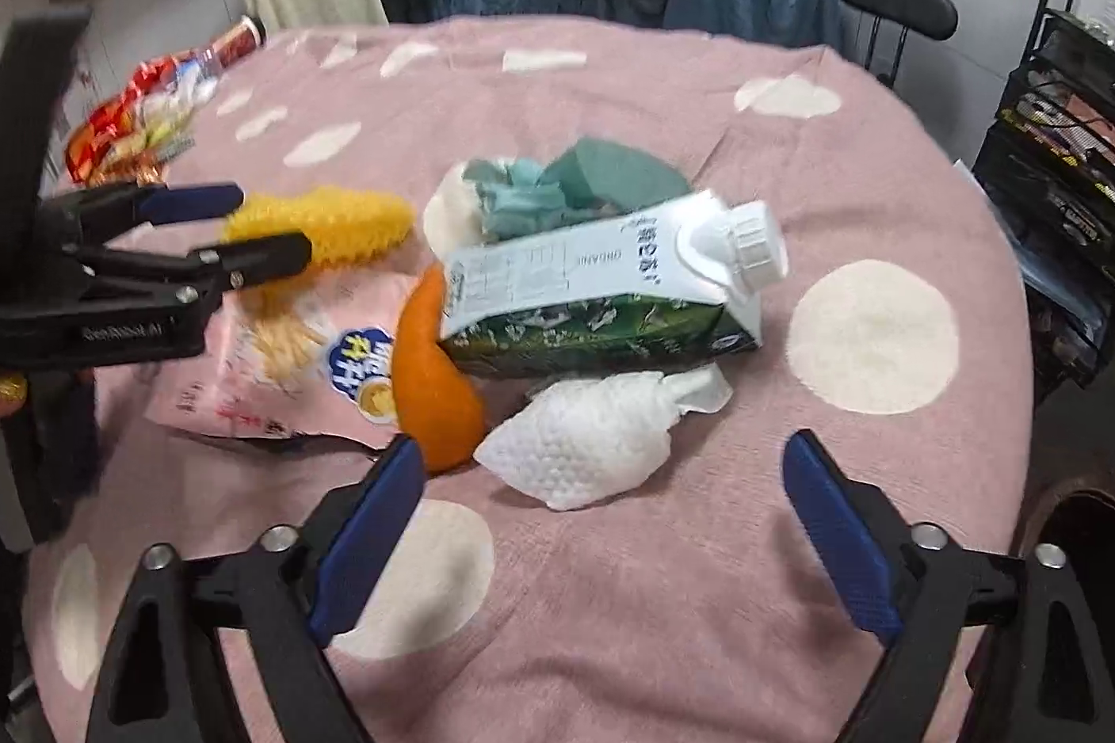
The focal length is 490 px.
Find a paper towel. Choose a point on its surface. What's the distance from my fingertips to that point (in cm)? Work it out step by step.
Where the fingertips would meet: pixel (607, 442), depth ~ 12.9 cm
Paper towel: pixel (587, 438), depth ~ 14.8 cm
Forward = object depth - fingertip depth = 14.8 - 12.9 = 1.9 cm
Right of the fingertips ~ -0.6 cm
Down from the fingertips ~ 0.4 cm
Total distance = sqrt(forward**2 + right**2 + down**2) = sqrt(1.9**2 + (-0.6)**2 + 0.4**2) = 2.0 cm
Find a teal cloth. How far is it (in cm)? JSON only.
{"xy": [530, 191], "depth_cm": 18.1}
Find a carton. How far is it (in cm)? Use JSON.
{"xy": [594, 295], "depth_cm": 15.8}
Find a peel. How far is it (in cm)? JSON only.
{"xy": [435, 374], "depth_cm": 17.3}
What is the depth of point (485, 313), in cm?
17.3
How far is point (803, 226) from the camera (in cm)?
19.1
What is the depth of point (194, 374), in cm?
14.4
